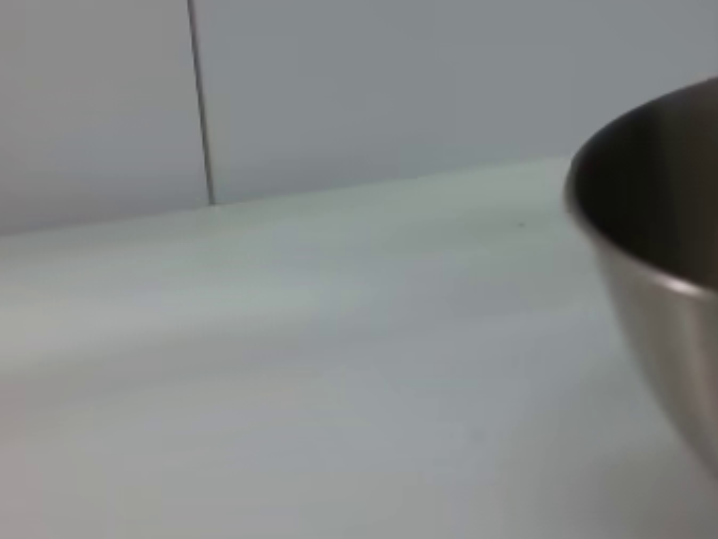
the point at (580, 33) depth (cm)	94.7
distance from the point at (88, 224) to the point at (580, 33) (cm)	38.1
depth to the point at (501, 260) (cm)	76.2
